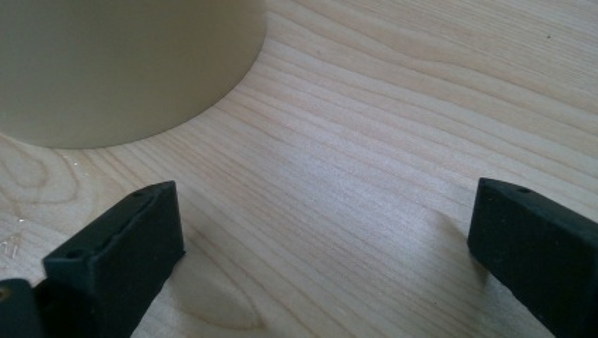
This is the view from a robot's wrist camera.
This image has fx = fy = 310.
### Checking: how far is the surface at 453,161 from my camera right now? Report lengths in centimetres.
approximately 11.0 centimetres

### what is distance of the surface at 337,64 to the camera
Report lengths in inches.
approximately 5.2 inches

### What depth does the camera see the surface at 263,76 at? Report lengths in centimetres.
approximately 12.9 centimetres

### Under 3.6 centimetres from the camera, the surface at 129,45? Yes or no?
no

